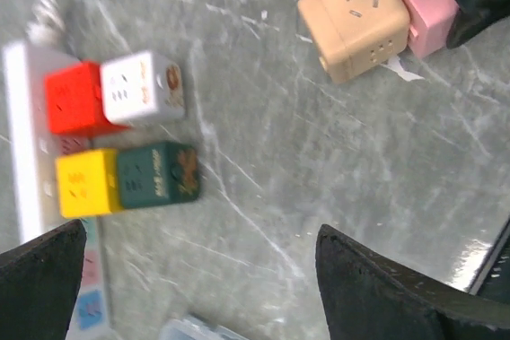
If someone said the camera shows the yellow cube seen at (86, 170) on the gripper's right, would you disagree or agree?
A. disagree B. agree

A. disagree

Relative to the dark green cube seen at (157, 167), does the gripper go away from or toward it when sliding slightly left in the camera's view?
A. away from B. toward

B. toward

